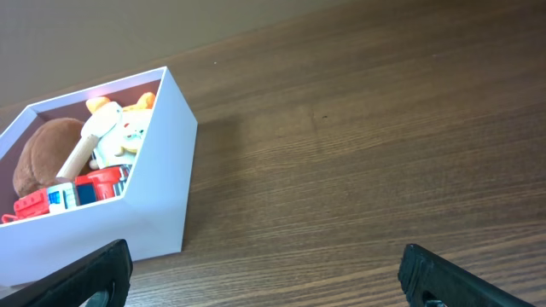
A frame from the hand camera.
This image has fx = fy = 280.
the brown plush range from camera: 285 mm
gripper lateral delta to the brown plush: 228 mm to the left
